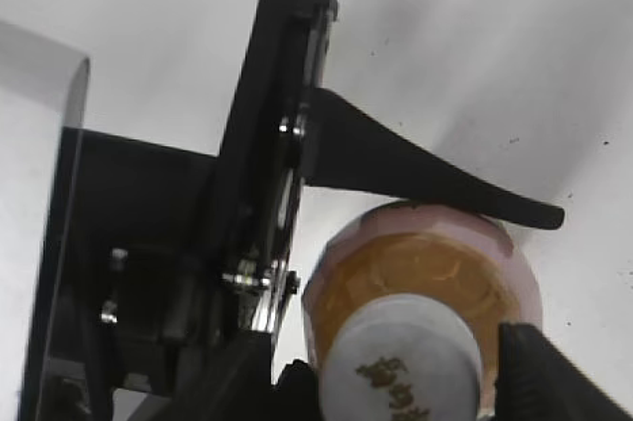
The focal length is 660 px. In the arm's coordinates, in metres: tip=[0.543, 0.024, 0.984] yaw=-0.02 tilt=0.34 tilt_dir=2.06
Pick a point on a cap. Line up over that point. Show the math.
Cap: pixel (401, 389)
Going straight down, the gripper lands at: (385, 376)
Gap right in the picture: about 0.005 m
Gap up in the picture: about 0.004 m
Picture right, in the arm's axes = (cos(yaw), sin(yaw)) = (cos(-0.02), sin(-0.02)) = (1.000, -0.020)
Picture up, in the arm's axes = (-sin(yaw), cos(yaw)) = (0.020, 1.000)
Move = gap right * picture right + gap up * picture up = 0.005 * (1.000, -0.020) + 0.004 * (0.020, 1.000) = (0.005, 0.004) m
Target = tip + move = (0.543, 0.024) + (0.005, 0.004) = (0.548, 0.028) m
Length of the move = sqrt(0.005^2 + 0.004^2) = 0.006 m
Lined up already (within 0.02 m)? 0.006 < 0.02, so yes
